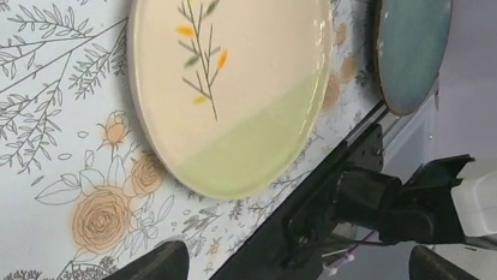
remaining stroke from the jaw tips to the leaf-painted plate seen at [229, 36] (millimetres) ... 217
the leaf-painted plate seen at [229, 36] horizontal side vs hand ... left
